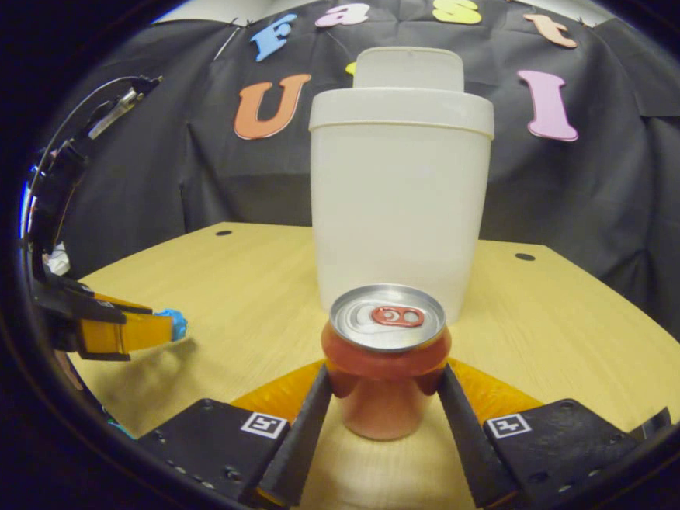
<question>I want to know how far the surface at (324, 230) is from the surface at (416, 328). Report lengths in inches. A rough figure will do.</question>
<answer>They're about 8 inches apart.</answer>
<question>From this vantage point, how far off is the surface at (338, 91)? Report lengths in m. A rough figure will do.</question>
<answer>Maybe 0.20 metres.</answer>
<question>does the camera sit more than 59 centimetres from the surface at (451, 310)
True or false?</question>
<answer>False</answer>
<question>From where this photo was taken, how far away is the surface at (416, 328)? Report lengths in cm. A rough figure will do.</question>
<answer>Its depth is about 10 centimetres.</answer>
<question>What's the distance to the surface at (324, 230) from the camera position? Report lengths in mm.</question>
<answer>I'd say 274 millimetres.</answer>
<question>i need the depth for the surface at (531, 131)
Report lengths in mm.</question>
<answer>Maybe 457 millimetres.</answer>
